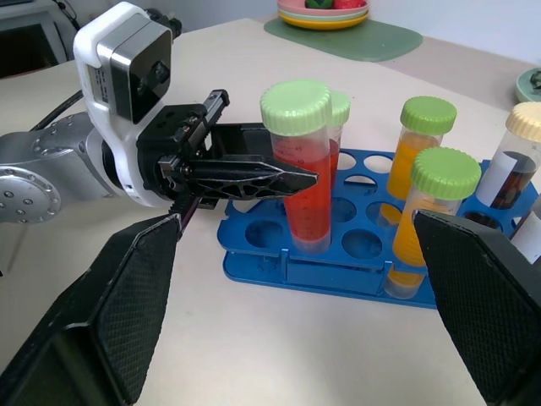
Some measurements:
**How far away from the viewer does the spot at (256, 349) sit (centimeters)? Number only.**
22.3

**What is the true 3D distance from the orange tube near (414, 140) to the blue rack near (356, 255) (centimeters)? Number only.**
8.8

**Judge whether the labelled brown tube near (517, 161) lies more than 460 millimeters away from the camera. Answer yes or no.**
no

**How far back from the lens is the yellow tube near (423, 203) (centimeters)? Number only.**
18.5

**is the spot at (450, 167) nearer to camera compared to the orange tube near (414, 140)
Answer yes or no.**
yes

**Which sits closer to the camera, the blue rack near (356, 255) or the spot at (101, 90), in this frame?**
spot at (101, 90)

